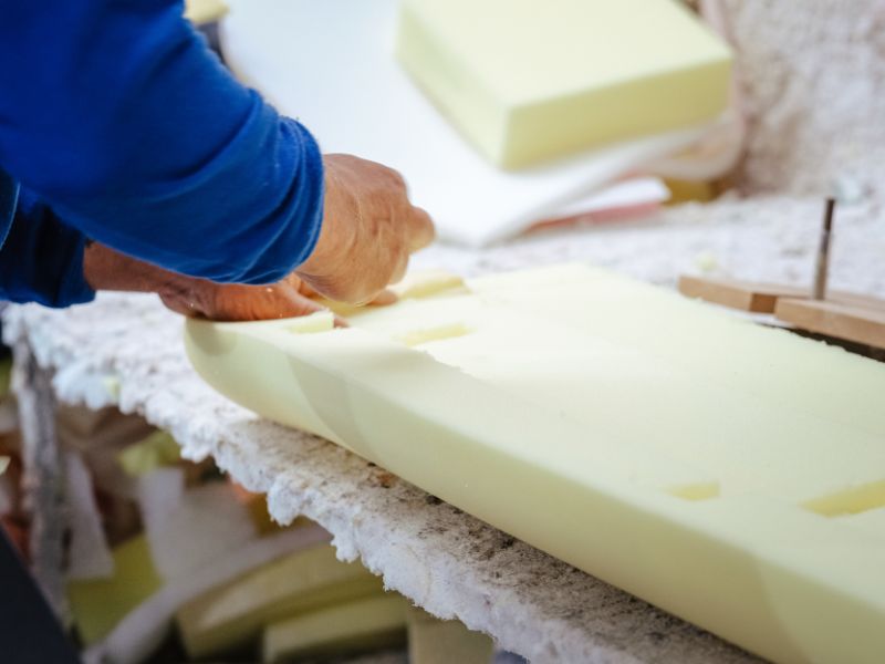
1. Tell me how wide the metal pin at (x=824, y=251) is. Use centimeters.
1.0 cm
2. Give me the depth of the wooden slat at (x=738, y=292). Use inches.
56.2 in
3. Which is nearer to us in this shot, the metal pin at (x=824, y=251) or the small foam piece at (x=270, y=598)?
the metal pin
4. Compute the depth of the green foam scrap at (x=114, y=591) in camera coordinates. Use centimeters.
178.1 cm
